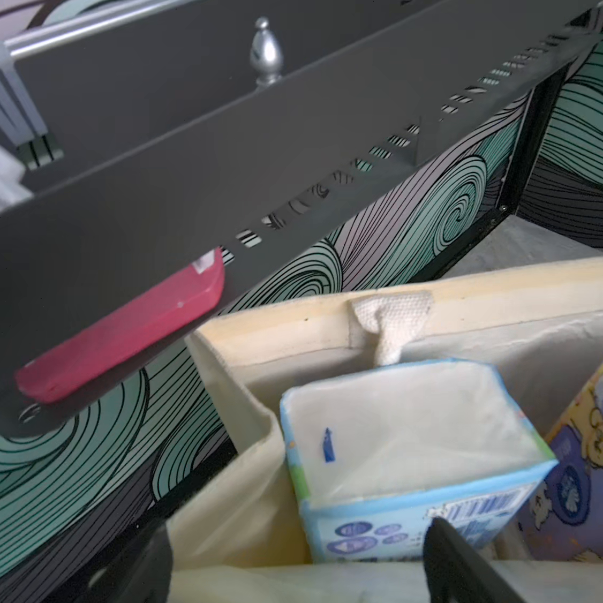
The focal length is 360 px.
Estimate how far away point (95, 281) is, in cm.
9.6
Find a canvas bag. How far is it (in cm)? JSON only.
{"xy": [537, 320], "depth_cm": 18.7}
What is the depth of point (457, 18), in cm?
13.8
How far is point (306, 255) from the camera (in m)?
0.41
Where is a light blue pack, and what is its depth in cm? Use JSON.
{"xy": [441, 391], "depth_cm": 16.0}
